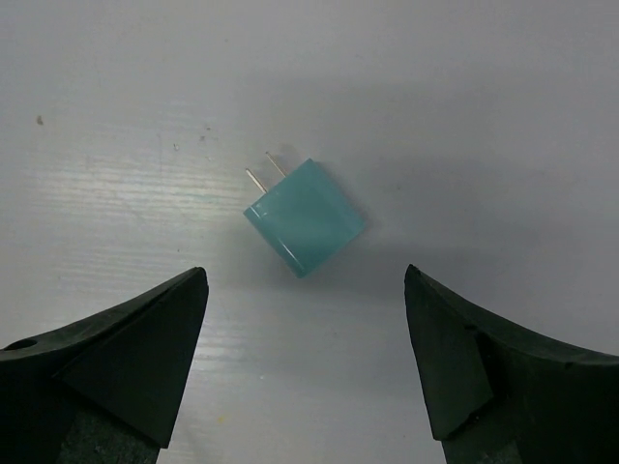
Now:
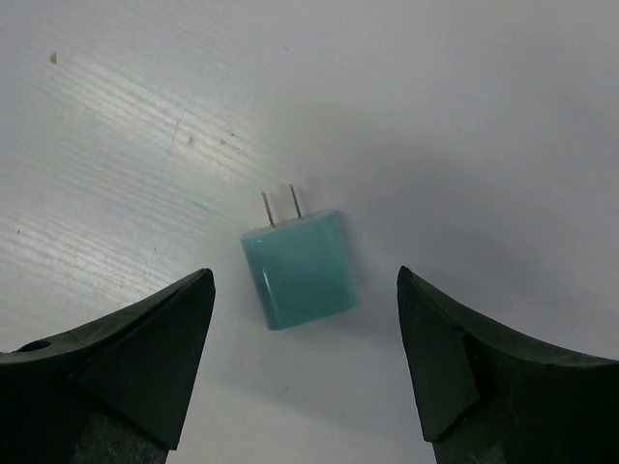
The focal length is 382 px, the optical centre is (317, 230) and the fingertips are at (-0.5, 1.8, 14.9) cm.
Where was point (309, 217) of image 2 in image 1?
[291, 172]
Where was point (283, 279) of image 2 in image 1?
[292, 232]
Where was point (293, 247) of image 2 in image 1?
[288, 198]
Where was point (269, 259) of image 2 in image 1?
[273, 219]
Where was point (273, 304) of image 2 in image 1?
[293, 257]
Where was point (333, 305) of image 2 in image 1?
[341, 238]
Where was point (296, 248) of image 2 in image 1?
[290, 198]
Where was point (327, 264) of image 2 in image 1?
[322, 204]
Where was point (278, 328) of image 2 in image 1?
[303, 275]
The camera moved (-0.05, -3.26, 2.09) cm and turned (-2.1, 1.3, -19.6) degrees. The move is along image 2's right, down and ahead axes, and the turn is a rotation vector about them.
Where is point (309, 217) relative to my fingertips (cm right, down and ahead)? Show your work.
Match in image 1: (291, 172)
Lens distortion: small
With the camera's turn undone = (291, 172) rotated by (2.1, -1.3, 19.6) degrees = (306, 151)
Disparity in y = 151 - 217 = -66 px
Pixels from centre = 151 - 230 = -79 px
Depth = (focal length × move down - pixels from centre × move ahead) / disparity = (382 × (-3.26) - (-79) × 2.09) / (-66) = (-1245.32 - (-165.11)) / (-66) = -1080.21 / (-66) = 16.4 cm
Right of the camera = (x - centre x) × depth / focal length = (309 - 317) × 16.4 / 382 = -0.3 cm
Down from the camera = (y - centre y) × depth / focal length = (217 - 230) × 16.4 / 382 = -0.6 cm
From the fingertips = (right, down, depth) - fingertips = (-0.3, -0.6, 16.4) - (-0.5, 1.8, 14.9) = (0.2, -2.4, 1.5) cm
Would closing now pinch that exact spot? no
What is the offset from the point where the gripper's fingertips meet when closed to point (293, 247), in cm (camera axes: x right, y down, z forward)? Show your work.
Match in image 1: (288, 198)
Lens distortion: small
With the camera's turn undone = (288, 198) rotated by (2.1, -1.3, 19.6) degrees = (294, 175)
Disparity in y = 175 - 247 = -72 px
Pixels from centre = 175 - 230 = -55 px
Depth = (focal length × move down - pixels from centre × move ahead) / disparity = (382 × (-3.26) - (-55) × 2.09) / (-72) = (-1245.32 - (-114.95)) / (-72) = -1130.37 / (-72) = 15.7 cm
Right of the camera = (x - centre x) × depth / focal length = (293 - 317) × 15.7 / 382 = -1.0 cm
Down from the camera = (y - centre y) × depth / focal length = (247 - 230) × 15.7 / 382 = 0.7 cm
From the fingertips = (right, down, depth) - fingertips = (-1.0, 0.7, 15.7) - (-0.5, 1.8, 14.9) = (-0.5, -1.1, 0.8) cm
Would closing now pinch that exact spot? maybe
